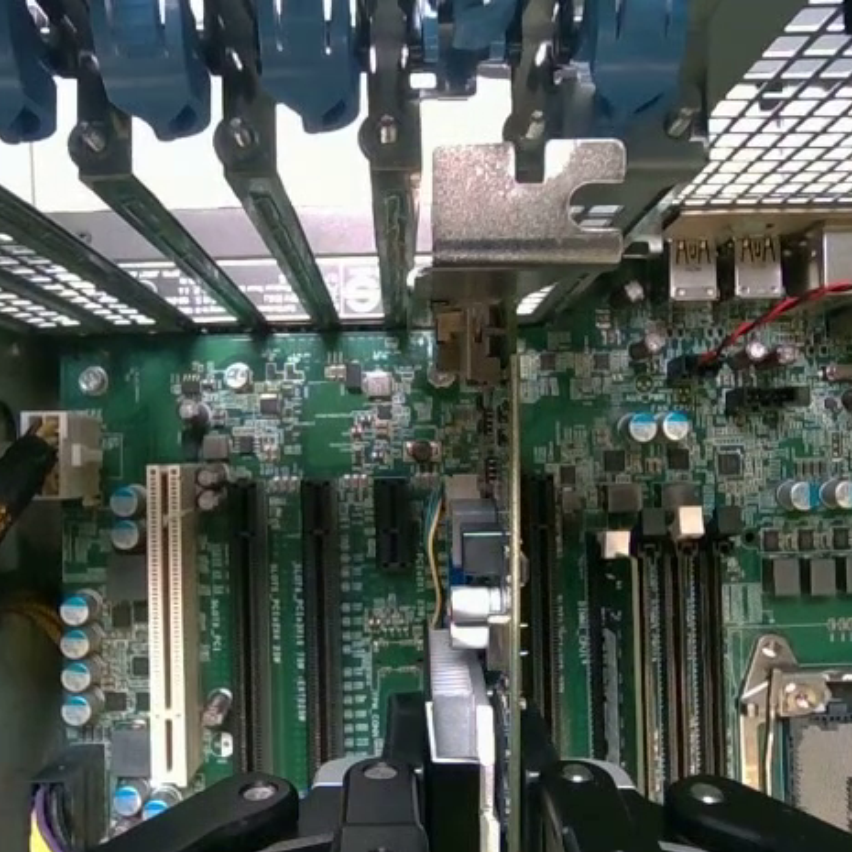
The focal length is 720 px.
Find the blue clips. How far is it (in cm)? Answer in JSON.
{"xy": [154, 66], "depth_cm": 8.8}
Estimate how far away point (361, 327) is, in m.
0.207
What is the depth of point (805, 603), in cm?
20.7
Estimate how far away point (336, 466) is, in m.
0.208
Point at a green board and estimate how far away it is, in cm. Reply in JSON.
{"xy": [739, 422], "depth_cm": 20.9}
